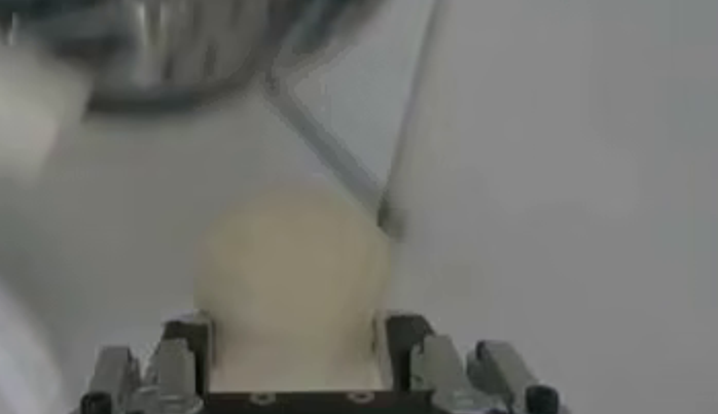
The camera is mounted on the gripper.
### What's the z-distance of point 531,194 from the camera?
Close to 0.629 m.

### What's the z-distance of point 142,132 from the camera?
Close to 0.463 m.

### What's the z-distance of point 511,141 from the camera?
Close to 0.617 m.

